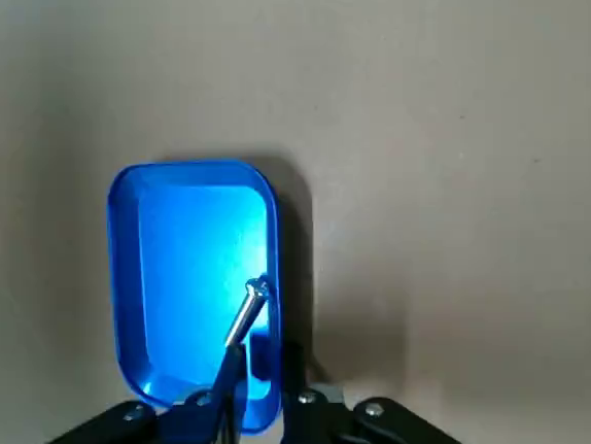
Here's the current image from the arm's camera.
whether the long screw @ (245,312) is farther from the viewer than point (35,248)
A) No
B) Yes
A
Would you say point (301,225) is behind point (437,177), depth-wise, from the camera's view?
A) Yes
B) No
A
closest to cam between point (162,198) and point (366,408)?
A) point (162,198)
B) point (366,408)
B
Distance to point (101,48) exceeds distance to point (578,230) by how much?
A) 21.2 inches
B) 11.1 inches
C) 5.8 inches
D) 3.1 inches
D
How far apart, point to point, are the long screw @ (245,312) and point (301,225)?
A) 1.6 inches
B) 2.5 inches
A
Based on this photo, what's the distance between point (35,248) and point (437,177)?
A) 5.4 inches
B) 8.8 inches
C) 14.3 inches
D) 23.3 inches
B
